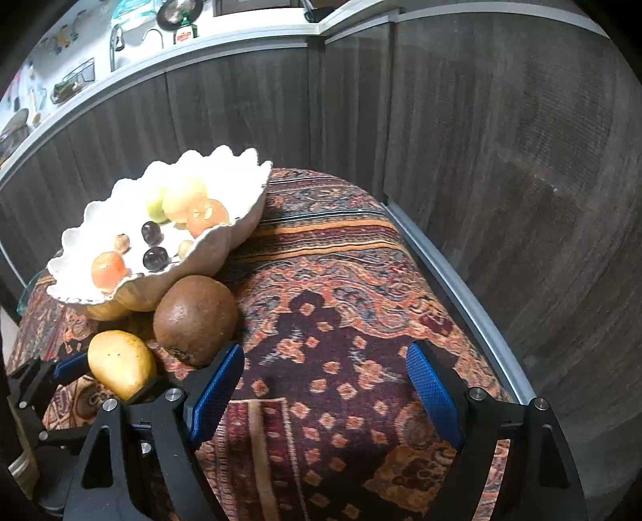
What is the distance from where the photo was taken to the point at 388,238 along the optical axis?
0.824 feet

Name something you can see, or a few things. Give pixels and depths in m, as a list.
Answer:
- bowl (225,236): 0.165 m
- brown fruit (196,316): 0.133 m
- mango (120,365): 0.115 m

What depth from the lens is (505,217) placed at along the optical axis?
18.6 cm

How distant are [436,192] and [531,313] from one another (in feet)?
0.609

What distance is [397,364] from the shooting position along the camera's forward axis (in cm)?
15.4

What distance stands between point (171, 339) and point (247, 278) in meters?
0.097

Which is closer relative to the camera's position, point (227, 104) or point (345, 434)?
point (345, 434)

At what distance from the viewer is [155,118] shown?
476 mm

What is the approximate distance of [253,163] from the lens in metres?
0.263

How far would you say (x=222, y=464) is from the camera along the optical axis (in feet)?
0.348

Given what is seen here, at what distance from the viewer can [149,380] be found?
0.125m

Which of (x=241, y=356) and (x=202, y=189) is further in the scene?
(x=202, y=189)

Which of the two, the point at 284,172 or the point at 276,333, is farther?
the point at 284,172

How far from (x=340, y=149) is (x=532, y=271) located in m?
0.528

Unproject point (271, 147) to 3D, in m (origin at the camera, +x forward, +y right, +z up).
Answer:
(0.667, -0.161, 0.386)

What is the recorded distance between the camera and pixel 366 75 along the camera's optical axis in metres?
0.331

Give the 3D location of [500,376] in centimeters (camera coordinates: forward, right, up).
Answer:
(20.6, 19.3, -11.2)

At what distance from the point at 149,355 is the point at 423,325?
0.203 meters
